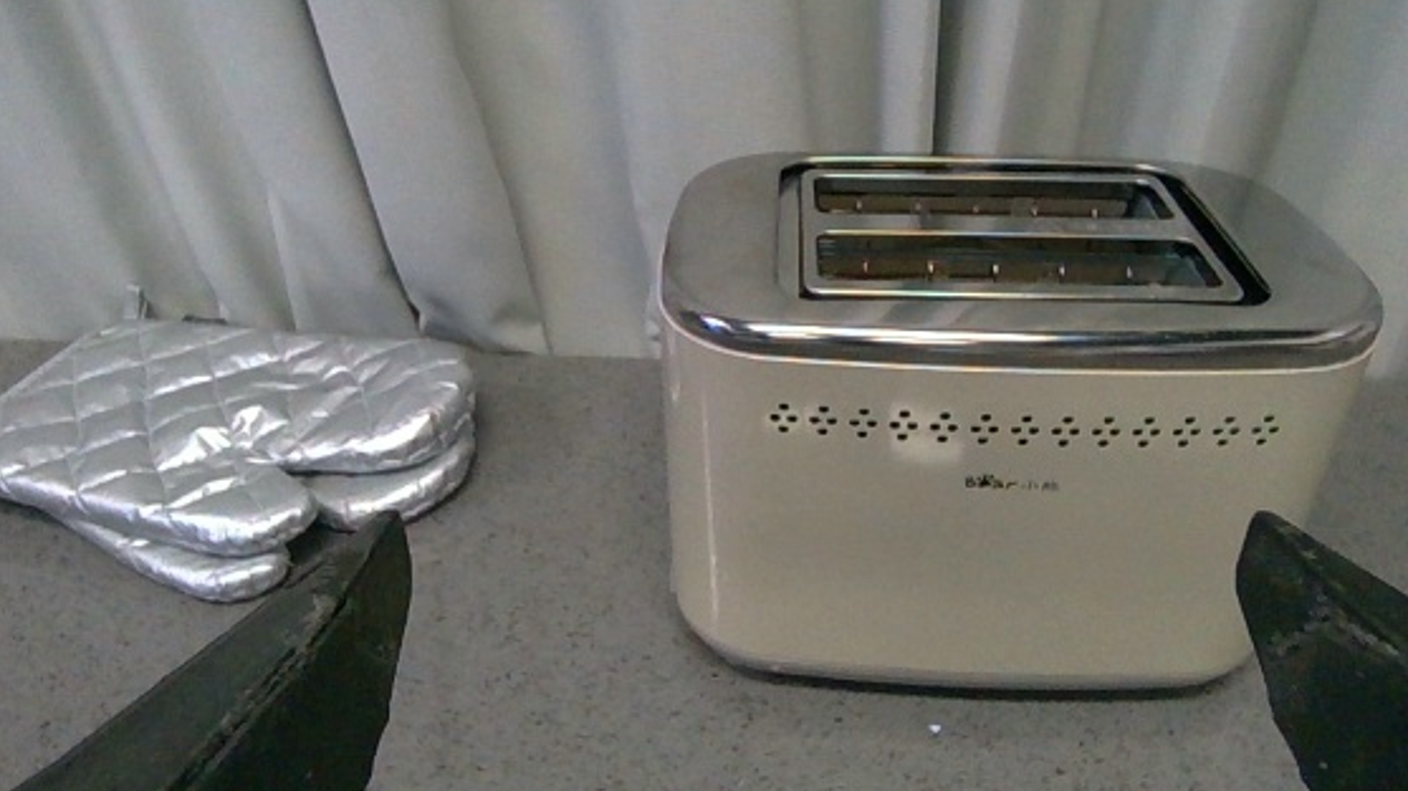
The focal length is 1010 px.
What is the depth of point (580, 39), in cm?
55.0
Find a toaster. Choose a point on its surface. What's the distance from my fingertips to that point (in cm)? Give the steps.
Where the fingertips would meet: at (801, 538), depth ≈ 10.0 cm
Toaster: at (1002, 430), depth ≈ 33.4 cm
Ahead = object depth − fingertip depth = 33.4 − 10.0 = 23.4 cm
Right of the fingertips ≈ 8.5 cm
Down from the fingertips ≈ 1.7 cm
Total distance = √(ahead² + right² + down²) = √(23.4² + 8.5² + 1.7²) = 25.0 cm
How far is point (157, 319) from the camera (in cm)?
64.6
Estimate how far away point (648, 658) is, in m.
0.435
